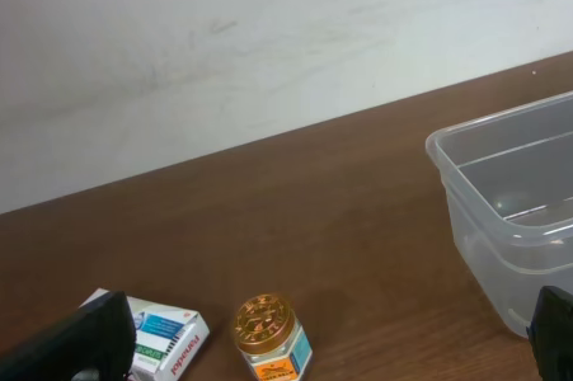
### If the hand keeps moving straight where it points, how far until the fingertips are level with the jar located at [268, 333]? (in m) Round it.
0.11

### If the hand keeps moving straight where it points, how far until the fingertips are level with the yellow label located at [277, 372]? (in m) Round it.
0.11

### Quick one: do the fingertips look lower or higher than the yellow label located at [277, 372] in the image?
Higher.

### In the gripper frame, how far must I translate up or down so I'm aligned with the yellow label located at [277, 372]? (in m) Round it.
down 0.16

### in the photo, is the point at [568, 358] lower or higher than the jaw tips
Lower.

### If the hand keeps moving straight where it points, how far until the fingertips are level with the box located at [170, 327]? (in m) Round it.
0.15

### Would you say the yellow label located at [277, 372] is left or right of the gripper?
left

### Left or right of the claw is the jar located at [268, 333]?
left

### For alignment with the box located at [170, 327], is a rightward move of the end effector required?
No.

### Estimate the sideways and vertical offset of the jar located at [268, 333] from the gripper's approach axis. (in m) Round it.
left 0.04, down 0.13

